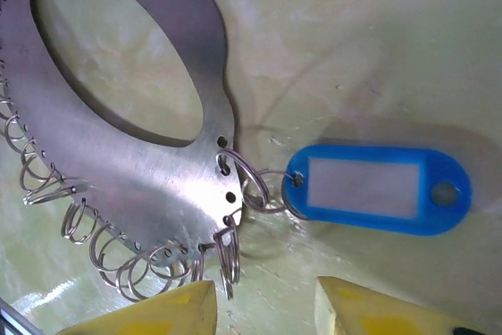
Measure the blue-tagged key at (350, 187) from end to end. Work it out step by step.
Real size ≈ 4.9 cm
Edges: (284, 184), (470, 195)
Apparent size = √((470 − 284)² + (195 − 184)²) = 186 px
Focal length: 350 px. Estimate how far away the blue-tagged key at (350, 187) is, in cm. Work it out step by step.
Depth = focal length × real size / apparent size = 350 × 4.9 / 186 = 9.2 cm
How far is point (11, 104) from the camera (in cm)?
20.0
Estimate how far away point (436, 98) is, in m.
0.083
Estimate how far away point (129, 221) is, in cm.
16.2
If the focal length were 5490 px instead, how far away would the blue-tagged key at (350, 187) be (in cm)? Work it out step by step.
Depth = focal length × real size / apparent size = 5490 × 4.9 / 186 = 144.6 cm
